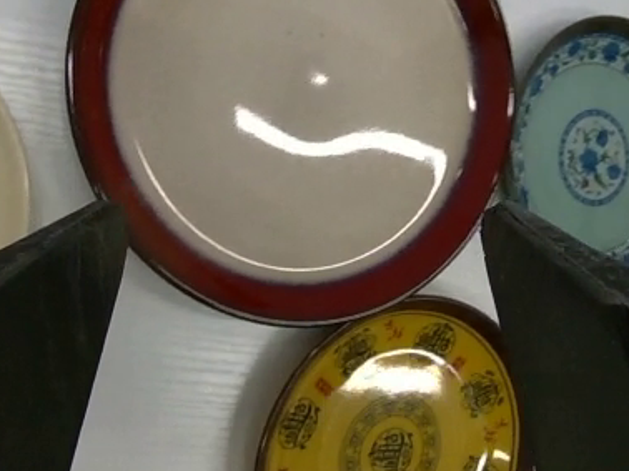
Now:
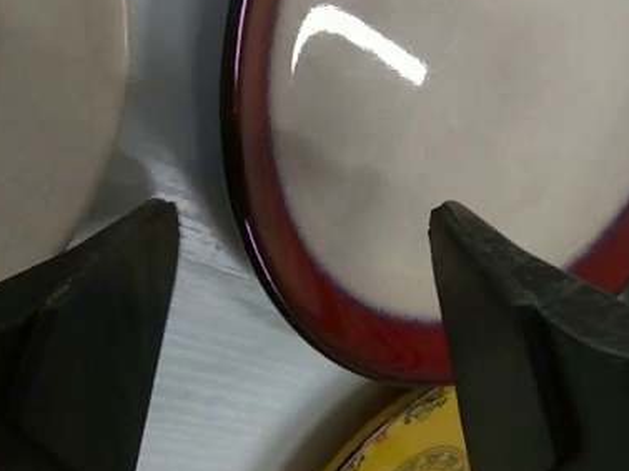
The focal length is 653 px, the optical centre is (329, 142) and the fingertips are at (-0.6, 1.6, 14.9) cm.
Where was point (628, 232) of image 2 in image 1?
[471, 182]
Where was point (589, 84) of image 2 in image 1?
[378, 87]
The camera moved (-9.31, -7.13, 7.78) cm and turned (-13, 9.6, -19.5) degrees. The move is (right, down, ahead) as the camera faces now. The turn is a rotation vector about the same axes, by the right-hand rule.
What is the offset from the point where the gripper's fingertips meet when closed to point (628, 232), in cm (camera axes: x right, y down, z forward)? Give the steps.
In image 1: (471, 182)
Lens distortion: small
Corrected for the turn = (471, 182) rotated by (13, -9.6, 19.5) degrees = (365, 62)
Shift in x = 365 - 628 = -263 px
Pixels from centre = 365 - 329 = 36 px
Depth = (focal length · move right - pixels from centre · move ahead) / shift = (653 · (-9.31) - 36 · 7.78) / (-263) = (-6079.43 - 280.08) / (-263) = -6359.51 / (-263) = 24.2 cm
Right of the camera = (x - centre x) · depth / focal length = (628 - 329) · 24.2 / 653 = 11.1 cm
Down from the camera = (y - centre y) · depth / focal length = (232 - 142) · 24.2 / 653 = 3.3 cm
From the fingertips = (right, down, depth) - fingertips = (11.1, 3.3, 24.2) - (-0.6, 1.6, 14.9) = (11.7, 1.7, 9.3) cm
Would closing now pinch that exact spot? no
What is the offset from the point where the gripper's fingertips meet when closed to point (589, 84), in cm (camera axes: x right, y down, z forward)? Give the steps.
In image 1: (378, 87)
Lens distortion: small
Corrected for the turn = (378, 87) rotated by (13, -9.6, 19.5) degrees = (312, -63)
Shift in x = 312 - 589 = -277 px
Pixels from centre = 312 - 329 = -17 px
Depth = (focal length · move right - pixels from centre · move ahead) / shift = (653 · (-9.31) - (-17) · 7.78) / (-277) = (-6079.43 - (-132.26)) / (-277) = -5947.17 / (-277) = 21.5 cm
Right of the camera = (x - centre x) · depth / focal length = (589 - 329) · 21.5 / 653 = 8.6 cm
Down from the camera = (y - centre y) · depth / focal length = (84 - 142) · 21.5 / 653 = -1.9 cm
From the fingertips = (right, down, depth) - fingertips = (8.6, -1.9, 21.5) - (-0.6, 1.6, 14.9) = (9.2, -3.5, 6.6) cm
Would closing now pinch that exact spot? no
